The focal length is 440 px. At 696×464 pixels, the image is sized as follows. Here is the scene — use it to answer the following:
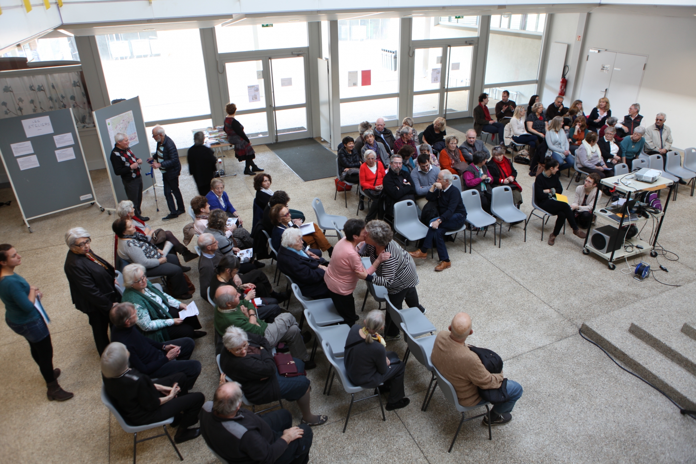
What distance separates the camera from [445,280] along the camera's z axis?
5961 millimetres

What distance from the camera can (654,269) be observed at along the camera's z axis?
6.16m

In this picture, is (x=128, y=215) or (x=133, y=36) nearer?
(x=128, y=215)

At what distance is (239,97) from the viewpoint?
10656 millimetres

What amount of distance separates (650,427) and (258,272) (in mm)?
4164

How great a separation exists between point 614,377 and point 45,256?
25.5 ft

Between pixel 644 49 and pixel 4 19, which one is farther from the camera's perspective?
pixel 644 49

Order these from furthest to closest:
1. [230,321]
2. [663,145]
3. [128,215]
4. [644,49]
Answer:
[644,49] > [663,145] > [128,215] > [230,321]

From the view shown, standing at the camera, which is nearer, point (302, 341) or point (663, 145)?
point (302, 341)

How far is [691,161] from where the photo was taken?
848cm

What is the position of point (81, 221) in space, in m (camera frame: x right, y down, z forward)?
(-4.75, -0.19, 7.76)

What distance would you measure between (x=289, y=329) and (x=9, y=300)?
241cm

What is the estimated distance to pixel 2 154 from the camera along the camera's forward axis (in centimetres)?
679

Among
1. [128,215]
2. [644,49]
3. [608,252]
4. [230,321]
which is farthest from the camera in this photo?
[644,49]

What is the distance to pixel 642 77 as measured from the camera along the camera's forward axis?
10914 mm

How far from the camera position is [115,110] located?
7.66 metres

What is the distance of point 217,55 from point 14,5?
24.1 feet

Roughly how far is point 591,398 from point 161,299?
4.32m

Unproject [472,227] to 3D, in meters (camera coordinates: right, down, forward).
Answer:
(1.87, -0.07, 6.57)

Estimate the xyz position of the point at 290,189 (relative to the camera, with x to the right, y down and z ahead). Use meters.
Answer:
(-1.16, -0.85, 8.77)

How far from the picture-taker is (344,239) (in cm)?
448

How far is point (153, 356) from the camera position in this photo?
12.5 feet

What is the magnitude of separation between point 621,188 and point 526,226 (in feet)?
5.85
